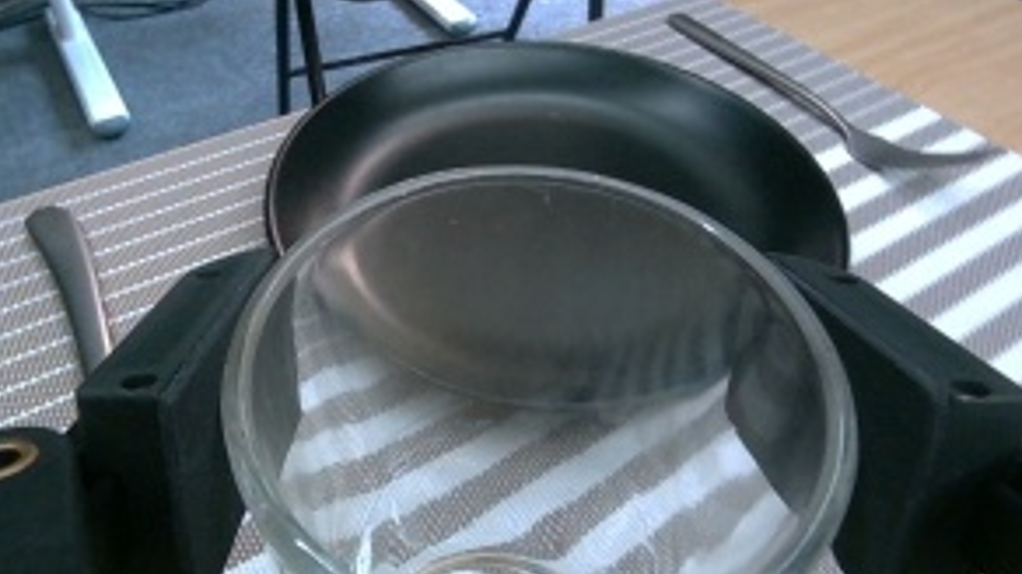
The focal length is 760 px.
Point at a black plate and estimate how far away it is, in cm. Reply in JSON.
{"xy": [572, 106], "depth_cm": 34.1}
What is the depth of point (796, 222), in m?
0.283
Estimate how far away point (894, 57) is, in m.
0.412
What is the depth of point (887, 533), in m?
0.078
